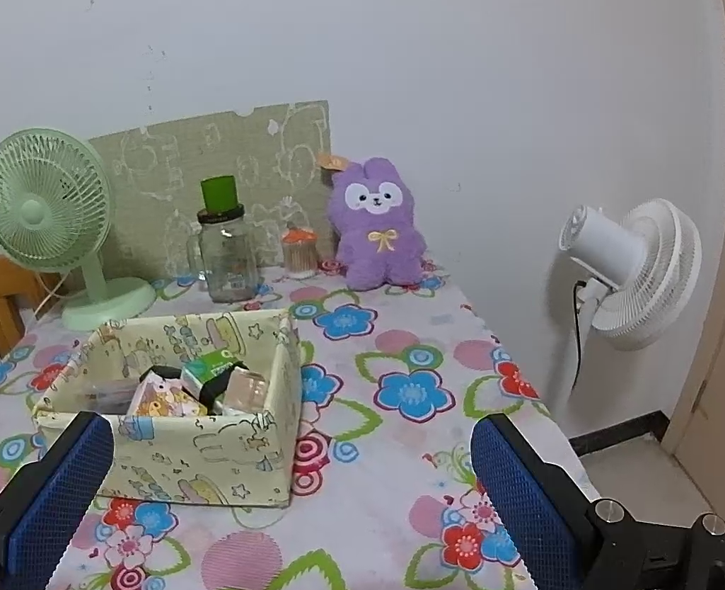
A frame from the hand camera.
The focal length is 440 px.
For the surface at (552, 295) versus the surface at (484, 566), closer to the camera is the surface at (484, 566).
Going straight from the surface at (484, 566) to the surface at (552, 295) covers 74.3 centimeters.
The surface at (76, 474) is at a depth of 7.5 centimeters.
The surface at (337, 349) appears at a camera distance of 50.5 centimeters.
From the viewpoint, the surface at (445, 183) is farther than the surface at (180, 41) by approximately 17.7 centimeters.
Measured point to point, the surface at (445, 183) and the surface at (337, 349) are 40.4 centimeters apart.
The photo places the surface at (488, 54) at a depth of 67.0 centimeters.
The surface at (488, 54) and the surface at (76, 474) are 81.0 centimeters apart.
